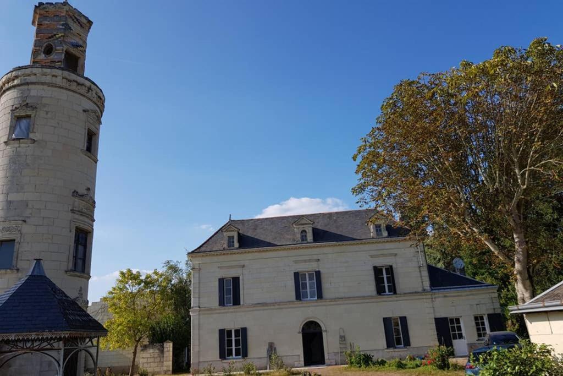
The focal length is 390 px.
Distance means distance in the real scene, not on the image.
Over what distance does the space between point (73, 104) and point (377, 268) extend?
19.2m

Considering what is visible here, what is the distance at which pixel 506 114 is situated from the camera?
43.5 feet

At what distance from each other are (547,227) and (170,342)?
2547 centimetres

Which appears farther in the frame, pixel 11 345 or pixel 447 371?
pixel 447 371

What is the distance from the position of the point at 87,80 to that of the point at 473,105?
15.2m

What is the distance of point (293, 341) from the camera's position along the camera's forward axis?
23.7m

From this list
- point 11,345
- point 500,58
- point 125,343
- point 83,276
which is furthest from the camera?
point 125,343

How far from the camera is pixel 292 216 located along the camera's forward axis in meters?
28.5

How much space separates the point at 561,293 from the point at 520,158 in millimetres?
6786

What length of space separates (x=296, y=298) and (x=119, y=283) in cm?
1119

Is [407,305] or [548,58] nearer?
[548,58]

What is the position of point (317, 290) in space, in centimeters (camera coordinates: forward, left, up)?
(2452, -228, -647)

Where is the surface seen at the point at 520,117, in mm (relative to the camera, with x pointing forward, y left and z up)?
(13109, -8083, 2381)

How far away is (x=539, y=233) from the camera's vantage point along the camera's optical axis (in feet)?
62.2

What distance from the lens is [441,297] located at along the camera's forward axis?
23.9 metres

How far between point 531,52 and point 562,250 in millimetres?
9989

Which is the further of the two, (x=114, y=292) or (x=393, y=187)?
(x=114, y=292)

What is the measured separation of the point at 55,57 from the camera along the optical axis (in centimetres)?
1589

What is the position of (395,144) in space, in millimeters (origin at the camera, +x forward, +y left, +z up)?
(15586, -4567, 1747)

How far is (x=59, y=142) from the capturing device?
48.6 feet

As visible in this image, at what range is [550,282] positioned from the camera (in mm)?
24062

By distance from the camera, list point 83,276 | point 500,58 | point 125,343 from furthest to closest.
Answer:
point 125,343 > point 83,276 > point 500,58

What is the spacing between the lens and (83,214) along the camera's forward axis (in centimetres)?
1503
